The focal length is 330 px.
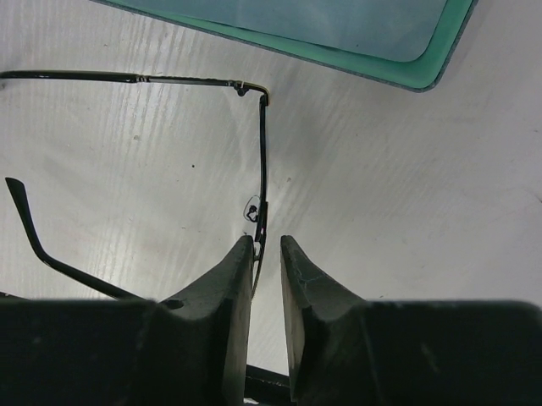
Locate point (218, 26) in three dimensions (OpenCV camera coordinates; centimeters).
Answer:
(-2.2, -7.5, 13.9)

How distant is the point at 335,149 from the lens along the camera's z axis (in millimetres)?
176

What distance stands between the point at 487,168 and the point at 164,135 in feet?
0.575

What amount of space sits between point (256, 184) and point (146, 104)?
7.1 centimetres

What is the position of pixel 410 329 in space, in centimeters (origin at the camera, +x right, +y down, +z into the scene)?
(1.4, 1.2, 3.3)

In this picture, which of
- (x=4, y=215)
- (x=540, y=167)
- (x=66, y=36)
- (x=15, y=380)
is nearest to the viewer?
(x=15, y=380)

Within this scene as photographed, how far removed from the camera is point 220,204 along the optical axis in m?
0.194

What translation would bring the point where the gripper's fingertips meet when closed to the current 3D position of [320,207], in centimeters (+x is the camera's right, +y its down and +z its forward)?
(3.1, -1.5, 4.3)

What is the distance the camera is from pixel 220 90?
16.3 centimetres

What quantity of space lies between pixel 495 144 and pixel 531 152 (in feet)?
0.067

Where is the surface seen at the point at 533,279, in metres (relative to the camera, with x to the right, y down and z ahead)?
(0.172, 0.050, 0.214)

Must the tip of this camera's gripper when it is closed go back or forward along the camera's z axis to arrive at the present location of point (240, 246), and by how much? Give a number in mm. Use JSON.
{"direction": "back", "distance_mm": 23}

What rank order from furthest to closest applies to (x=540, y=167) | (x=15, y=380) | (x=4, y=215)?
1. (x=4, y=215)
2. (x=540, y=167)
3. (x=15, y=380)

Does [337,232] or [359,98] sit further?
[337,232]

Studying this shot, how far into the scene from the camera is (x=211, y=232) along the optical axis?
203 millimetres

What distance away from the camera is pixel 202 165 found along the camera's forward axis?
0.598 feet

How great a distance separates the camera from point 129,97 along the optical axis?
166mm

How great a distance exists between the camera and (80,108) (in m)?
0.169

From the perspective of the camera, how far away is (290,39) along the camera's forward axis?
14.4 centimetres

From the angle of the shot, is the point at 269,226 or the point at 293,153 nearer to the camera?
the point at 293,153

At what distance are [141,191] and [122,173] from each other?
0.047 feet

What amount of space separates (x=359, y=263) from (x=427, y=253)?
4.2 centimetres

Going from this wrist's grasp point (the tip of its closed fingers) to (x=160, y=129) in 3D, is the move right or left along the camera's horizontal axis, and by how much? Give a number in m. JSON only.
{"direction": "left", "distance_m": 0.056}

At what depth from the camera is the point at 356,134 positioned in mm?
172

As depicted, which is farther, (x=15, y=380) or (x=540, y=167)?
(x=540, y=167)

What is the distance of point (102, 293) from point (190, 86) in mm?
158

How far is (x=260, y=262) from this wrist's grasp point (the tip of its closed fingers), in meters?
0.067
